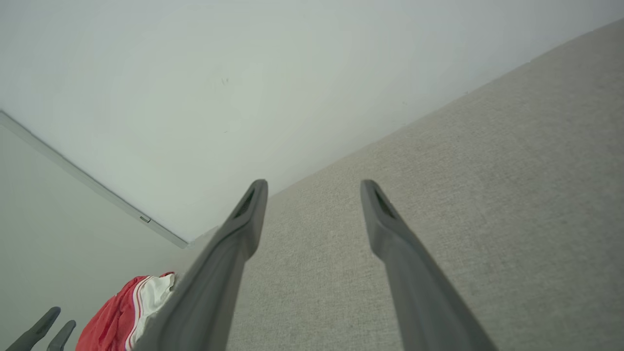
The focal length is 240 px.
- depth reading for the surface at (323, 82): 53 centimeters
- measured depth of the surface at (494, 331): 15 centimeters
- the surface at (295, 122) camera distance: 60 centimeters
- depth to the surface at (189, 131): 66 centimeters
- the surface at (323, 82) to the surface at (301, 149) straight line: 18 centimeters
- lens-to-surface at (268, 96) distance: 57 centimeters
